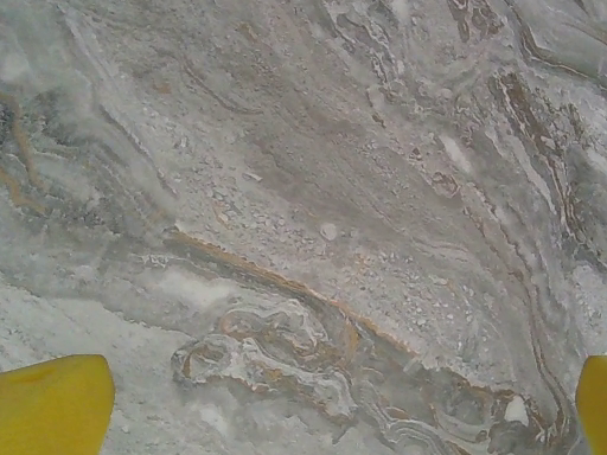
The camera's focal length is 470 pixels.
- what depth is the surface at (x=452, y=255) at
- 30.5 cm
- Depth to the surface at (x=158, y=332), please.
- 23.4 cm
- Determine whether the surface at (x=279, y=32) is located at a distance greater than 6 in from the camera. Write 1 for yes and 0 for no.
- 1
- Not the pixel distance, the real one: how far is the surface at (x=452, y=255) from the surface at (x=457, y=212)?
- 3.0 cm
